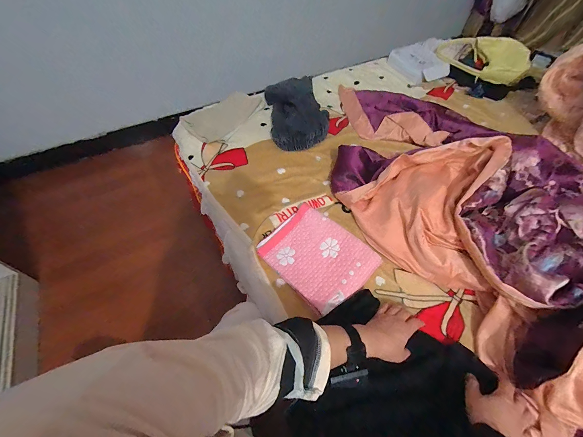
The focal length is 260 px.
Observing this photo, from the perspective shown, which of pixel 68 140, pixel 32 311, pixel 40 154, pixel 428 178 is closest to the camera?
pixel 428 178

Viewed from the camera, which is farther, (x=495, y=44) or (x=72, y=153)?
(x=72, y=153)

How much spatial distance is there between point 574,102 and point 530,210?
61.5 centimetres

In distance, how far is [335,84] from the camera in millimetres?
1122

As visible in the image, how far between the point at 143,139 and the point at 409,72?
1.62m

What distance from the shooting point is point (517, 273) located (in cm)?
46.6

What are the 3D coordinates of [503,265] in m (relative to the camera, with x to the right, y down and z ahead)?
(0.418, 0.093, 0.507)

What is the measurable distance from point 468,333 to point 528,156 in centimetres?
45.5

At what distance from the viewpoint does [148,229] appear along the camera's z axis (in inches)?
56.84

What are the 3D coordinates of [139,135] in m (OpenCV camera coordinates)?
(-0.994, -0.544, 1.680)

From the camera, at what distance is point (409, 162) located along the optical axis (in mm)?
660

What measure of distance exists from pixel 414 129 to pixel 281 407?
2.890 ft

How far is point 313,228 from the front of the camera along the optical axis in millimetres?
658

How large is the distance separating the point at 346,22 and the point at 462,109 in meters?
1.63

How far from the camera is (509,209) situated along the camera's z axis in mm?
545

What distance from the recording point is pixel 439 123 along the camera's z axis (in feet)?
2.71

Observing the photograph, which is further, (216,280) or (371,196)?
(216,280)

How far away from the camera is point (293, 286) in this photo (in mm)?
590

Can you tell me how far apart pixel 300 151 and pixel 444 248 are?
0.51 m

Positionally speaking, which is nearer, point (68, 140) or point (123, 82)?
point (123, 82)

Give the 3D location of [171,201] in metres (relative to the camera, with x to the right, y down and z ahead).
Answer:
(-0.698, -0.101, 1.489)

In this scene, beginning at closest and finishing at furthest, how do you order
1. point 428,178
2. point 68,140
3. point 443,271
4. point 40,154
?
1. point 443,271
2. point 428,178
3. point 68,140
4. point 40,154

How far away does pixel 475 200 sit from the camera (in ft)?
1.88
